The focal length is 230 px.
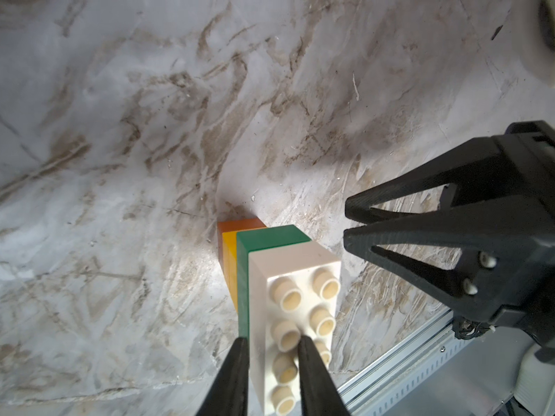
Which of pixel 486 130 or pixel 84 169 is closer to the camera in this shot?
pixel 84 169

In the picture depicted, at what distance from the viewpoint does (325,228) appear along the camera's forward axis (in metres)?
0.21

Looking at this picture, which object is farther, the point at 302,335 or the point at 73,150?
the point at 73,150

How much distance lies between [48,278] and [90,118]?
0.302ft

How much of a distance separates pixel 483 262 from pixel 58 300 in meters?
0.23

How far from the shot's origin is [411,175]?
0.14m

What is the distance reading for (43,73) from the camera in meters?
0.11

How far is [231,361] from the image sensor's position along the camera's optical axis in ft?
0.25

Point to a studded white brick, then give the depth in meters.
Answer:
(290, 274), 0.084 meters

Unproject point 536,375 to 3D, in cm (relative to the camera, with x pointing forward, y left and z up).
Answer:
(55.0, -61.3, -37.1)

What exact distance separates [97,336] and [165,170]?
118 mm

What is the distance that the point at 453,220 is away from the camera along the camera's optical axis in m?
0.11

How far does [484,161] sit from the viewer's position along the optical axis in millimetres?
120

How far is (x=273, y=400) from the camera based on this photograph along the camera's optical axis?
0.290 feet

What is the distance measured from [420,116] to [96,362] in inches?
12.51

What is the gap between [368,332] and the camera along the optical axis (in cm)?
27.9

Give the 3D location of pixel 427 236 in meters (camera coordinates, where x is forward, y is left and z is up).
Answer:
(0.109, -0.069, -0.013)

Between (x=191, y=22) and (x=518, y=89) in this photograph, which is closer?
(x=191, y=22)
